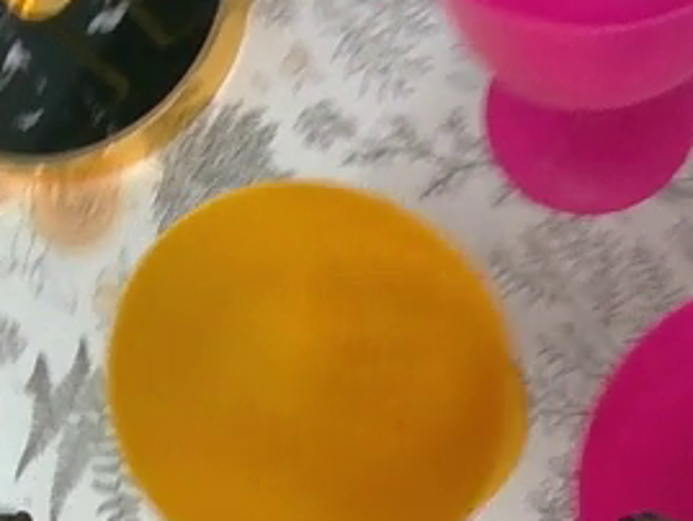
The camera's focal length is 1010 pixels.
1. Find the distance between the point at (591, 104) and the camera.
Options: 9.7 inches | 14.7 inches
9.7 inches
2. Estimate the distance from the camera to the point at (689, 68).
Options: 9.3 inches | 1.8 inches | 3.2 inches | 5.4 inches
9.3 inches
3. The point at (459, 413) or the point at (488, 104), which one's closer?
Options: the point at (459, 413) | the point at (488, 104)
the point at (459, 413)
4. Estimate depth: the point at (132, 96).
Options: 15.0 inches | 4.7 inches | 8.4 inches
15.0 inches
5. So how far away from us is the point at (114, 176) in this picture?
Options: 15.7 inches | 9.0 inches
15.7 inches
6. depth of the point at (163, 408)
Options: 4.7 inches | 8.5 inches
8.5 inches
